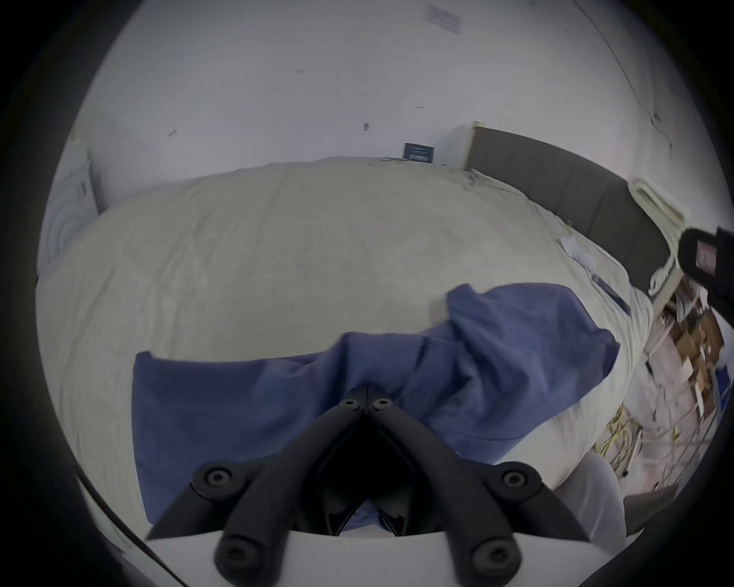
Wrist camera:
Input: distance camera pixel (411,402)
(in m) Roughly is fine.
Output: Depth: 0.13 m.
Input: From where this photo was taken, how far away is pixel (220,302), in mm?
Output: About 194 mm.
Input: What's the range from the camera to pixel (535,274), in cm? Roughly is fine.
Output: About 31 cm.
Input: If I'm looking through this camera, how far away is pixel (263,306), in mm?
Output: Roughly 199 mm from the viewpoint.
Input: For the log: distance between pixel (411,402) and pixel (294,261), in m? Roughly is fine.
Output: Roughly 0.21 m.
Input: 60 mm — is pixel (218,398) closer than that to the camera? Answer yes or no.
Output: no
